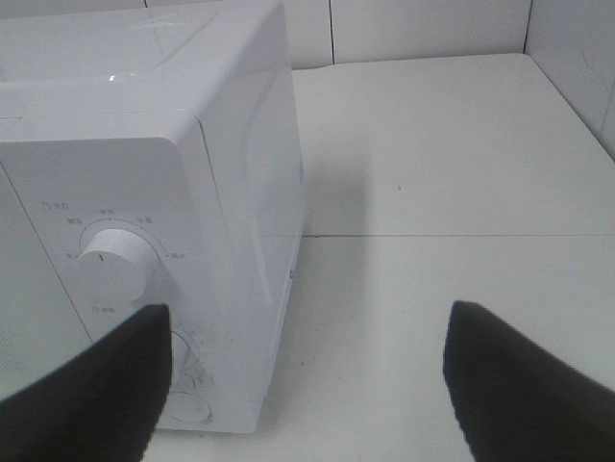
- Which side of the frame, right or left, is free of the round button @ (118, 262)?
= right
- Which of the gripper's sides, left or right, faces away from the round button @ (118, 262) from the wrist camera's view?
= right
